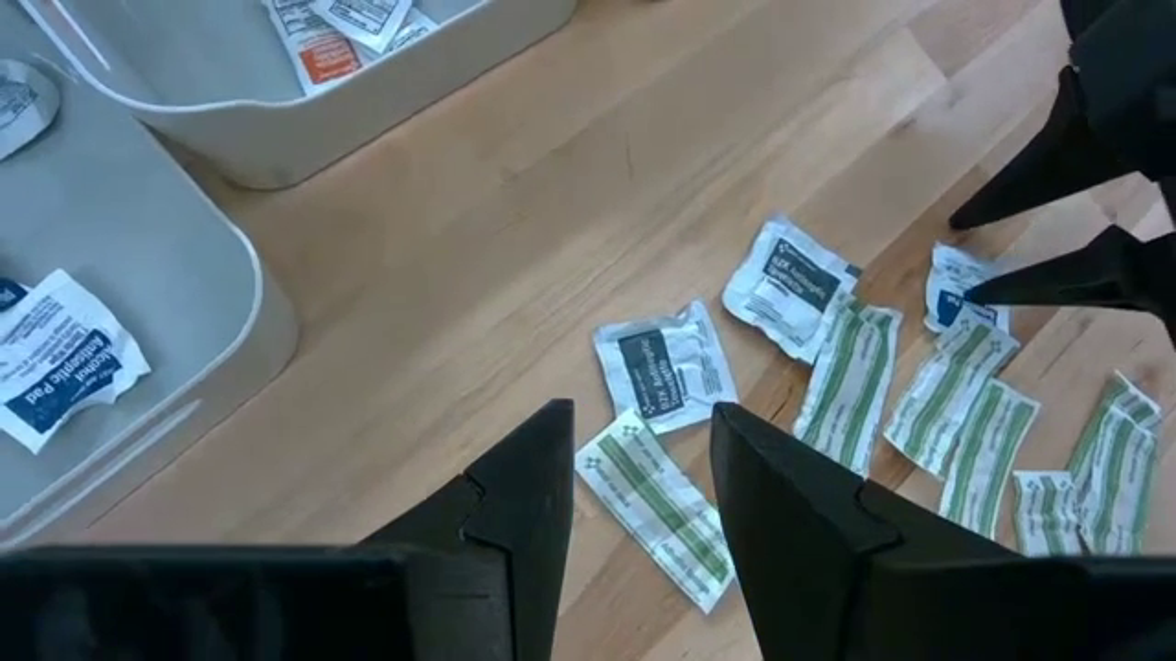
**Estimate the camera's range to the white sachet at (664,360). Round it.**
26 centimeters

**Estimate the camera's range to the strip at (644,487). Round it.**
25 centimeters

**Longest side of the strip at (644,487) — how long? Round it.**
8 centimeters

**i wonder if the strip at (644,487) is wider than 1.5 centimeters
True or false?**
True

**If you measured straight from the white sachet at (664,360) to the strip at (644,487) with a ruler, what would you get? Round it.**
5 centimeters

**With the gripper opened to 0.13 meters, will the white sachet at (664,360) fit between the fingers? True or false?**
True

